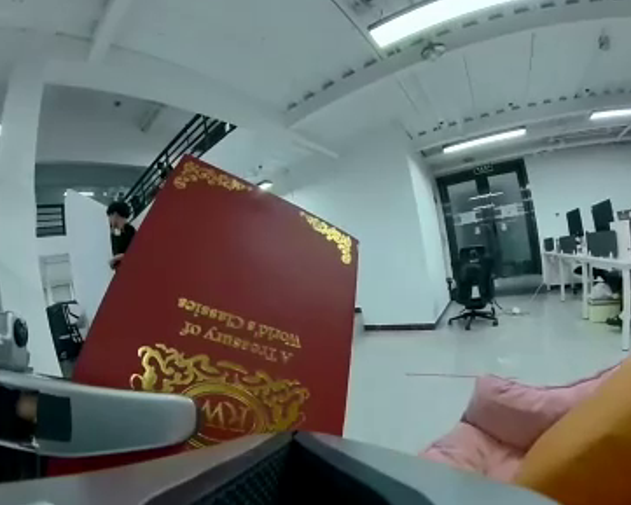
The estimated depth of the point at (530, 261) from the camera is 453 cm.
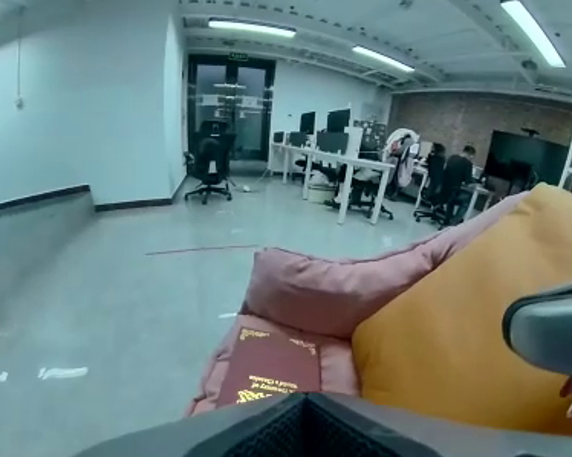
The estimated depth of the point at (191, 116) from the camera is 479 cm.
